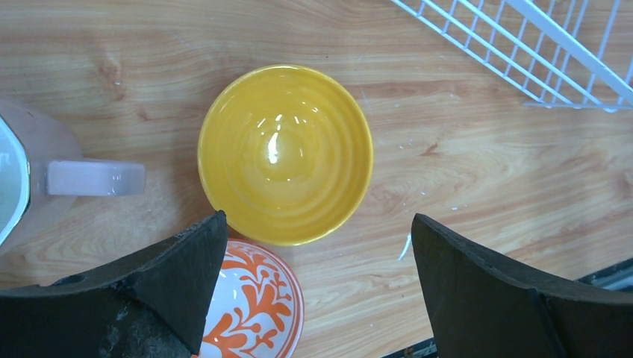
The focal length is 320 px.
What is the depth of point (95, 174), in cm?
14.0
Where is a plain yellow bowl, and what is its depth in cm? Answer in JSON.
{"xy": [287, 152], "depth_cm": 25.6}
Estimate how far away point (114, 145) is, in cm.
22.7
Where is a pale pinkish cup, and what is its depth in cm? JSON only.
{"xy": [49, 175], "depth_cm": 13.4}
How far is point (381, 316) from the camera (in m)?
0.322
